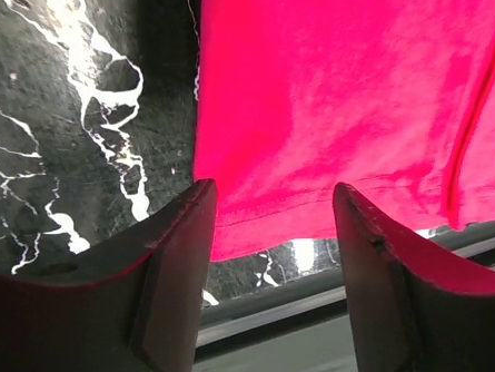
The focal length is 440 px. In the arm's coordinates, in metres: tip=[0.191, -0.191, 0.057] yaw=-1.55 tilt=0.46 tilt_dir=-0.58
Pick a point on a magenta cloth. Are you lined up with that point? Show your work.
Magenta cloth: pixel (417, 28)
Going straight down, the gripper lands at: (251, 140)
Error right in the picture ≈ 0.071 m
Error up in the picture ≈ 0.044 m
Picture right, in the arm's axes = (cos(yaw), sin(yaw)) = (cos(-1.55), sin(-1.55)) = (0.021, -1.000)
Picture up, in the arm's axes = (-sin(yaw), cos(yaw)) = (1.000, 0.021)
Move = error right × picture right + error up × picture up = 0.071 × (0.021, -1.000) + 0.044 × (1.000, 0.021) = (0.045, -0.070) m
Goal = tip + move = (0.191, -0.191) + (0.045, -0.070) = (0.236, -0.261) m
Length of the move = √(0.045² + (-0.070)²) = 0.083 m
Lined up (within 0.02 m)? 0.083 ≥ 0.02, so no
